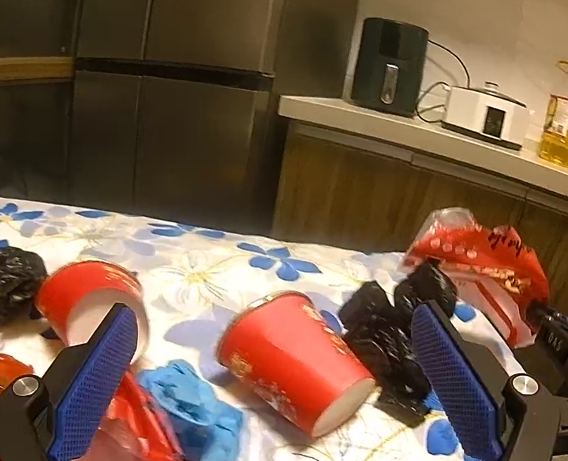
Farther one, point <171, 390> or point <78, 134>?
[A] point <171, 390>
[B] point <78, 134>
B

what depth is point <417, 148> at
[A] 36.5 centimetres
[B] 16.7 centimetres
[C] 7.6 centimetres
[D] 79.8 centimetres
D

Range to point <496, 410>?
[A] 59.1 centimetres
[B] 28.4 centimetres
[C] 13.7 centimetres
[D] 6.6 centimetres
D

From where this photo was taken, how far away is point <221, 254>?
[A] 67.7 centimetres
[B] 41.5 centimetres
B

